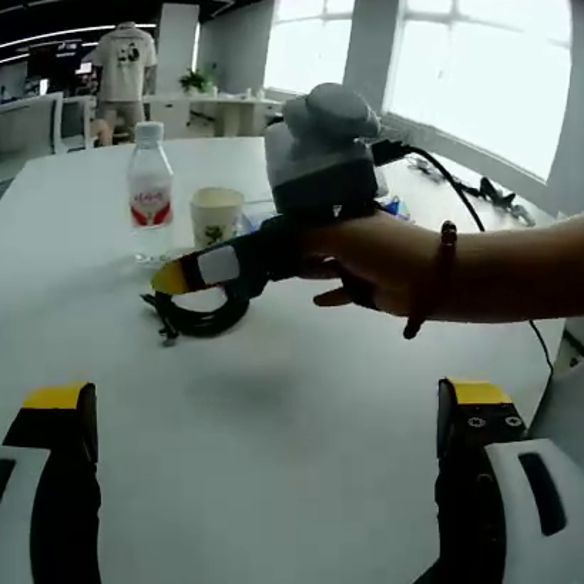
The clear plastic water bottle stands 6.5 in high.
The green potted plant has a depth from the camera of 123.0 in.
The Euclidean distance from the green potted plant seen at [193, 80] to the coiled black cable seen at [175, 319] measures 143.9 in.
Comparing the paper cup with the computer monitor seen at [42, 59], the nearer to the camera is the paper cup.
